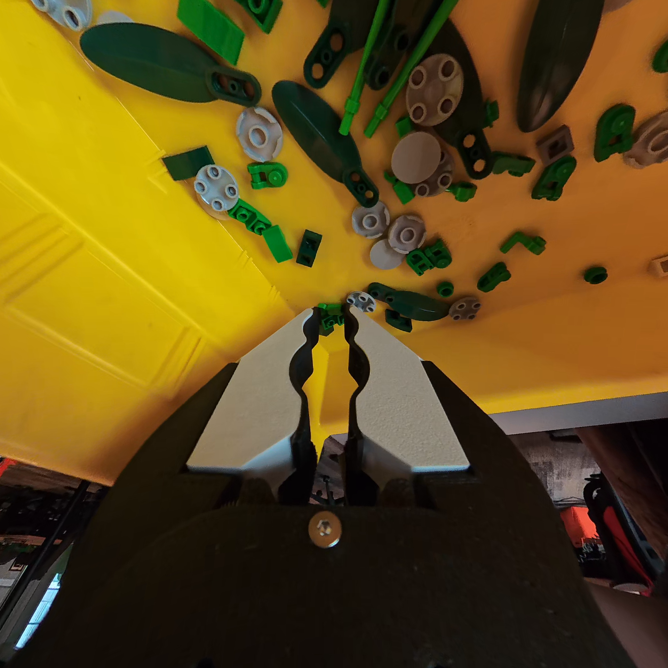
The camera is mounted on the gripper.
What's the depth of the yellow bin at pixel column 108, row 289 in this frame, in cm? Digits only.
8.2
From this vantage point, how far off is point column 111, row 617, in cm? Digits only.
4.1
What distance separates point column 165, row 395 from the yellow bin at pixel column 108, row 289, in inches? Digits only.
1.4
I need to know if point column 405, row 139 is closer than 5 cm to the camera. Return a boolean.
false
